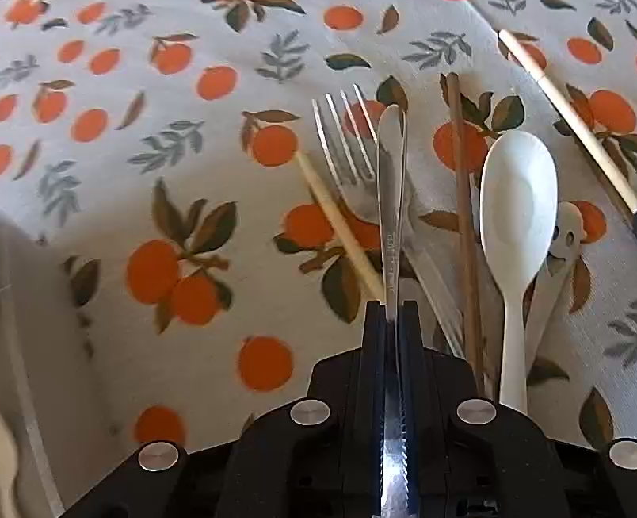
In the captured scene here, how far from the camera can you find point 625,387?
0.157 metres

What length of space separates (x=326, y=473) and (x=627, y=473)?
0.159ft

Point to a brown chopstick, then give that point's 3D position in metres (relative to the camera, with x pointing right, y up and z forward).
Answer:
(465, 211), at (0.059, 0.019, 0.190)

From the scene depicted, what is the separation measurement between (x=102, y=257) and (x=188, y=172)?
0.053m

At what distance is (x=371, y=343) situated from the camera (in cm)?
10.7

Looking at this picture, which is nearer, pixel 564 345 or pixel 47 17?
pixel 564 345

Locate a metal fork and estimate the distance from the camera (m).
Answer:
(346, 147), 0.205 m

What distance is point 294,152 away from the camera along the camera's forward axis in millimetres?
207

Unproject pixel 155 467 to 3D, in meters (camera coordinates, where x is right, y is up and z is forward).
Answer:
(-0.028, -0.035, 0.072)

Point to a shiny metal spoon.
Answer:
[394, 211]

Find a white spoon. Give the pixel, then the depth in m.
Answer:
(518, 203), 0.178 m

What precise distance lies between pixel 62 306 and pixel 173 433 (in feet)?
0.212

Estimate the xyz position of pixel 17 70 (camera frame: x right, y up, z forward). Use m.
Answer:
(-0.196, 0.108, 0.249)

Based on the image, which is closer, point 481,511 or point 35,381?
point 481,511

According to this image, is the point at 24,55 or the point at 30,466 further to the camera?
the point at 24,55

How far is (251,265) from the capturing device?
0.190m

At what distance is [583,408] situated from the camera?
157mm

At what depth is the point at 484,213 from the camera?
0.591 ft

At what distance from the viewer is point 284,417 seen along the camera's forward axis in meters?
0.083

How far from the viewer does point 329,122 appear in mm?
212

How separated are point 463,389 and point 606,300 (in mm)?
117
